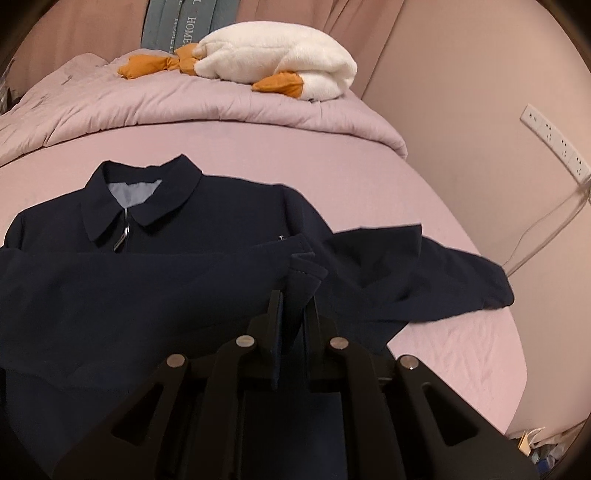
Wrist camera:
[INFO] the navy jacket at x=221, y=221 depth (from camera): 24.6 cm
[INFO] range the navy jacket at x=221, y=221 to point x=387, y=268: 18.6 cm
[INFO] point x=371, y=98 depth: 111.3 cm
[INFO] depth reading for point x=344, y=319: 19.1 cm
